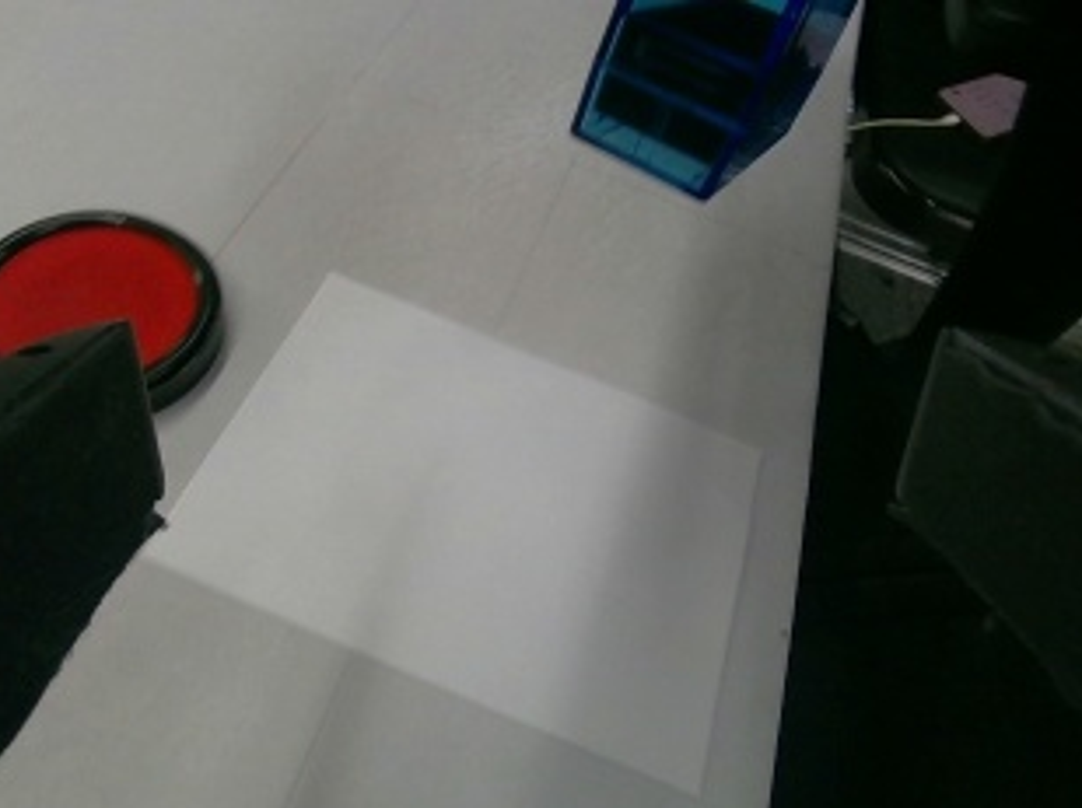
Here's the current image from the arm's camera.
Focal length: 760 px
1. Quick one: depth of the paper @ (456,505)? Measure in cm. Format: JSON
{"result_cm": 21}
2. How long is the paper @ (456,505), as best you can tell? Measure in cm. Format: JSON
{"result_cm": 15}
